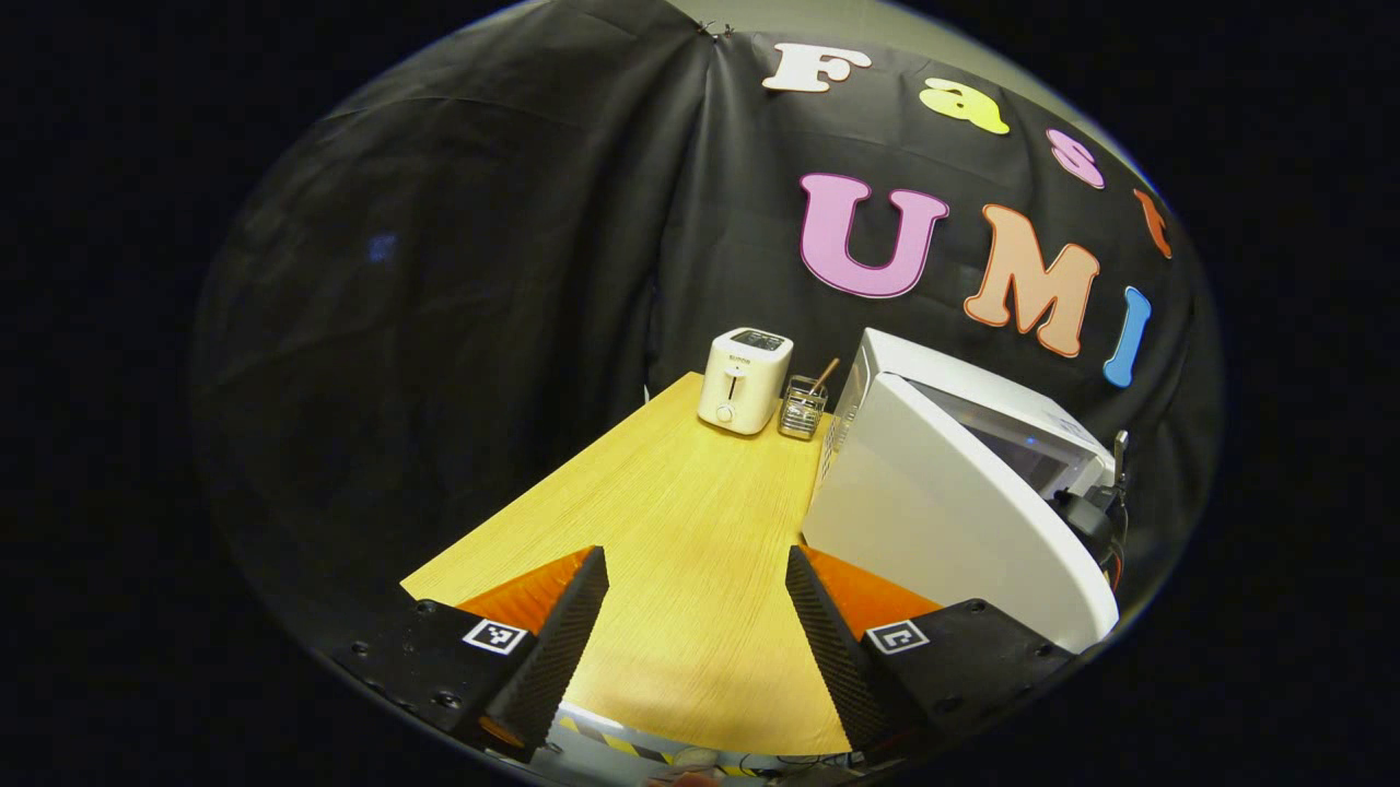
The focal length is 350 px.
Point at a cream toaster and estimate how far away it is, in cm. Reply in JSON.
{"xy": [745, 379], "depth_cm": 56.5}
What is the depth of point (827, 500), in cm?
35.9
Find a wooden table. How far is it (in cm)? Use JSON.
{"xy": [678, 502], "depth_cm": 42.7}
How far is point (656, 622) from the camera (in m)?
0.259
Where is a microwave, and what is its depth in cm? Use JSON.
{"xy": [984, 395], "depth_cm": 28.8}
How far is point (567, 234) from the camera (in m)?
0.519
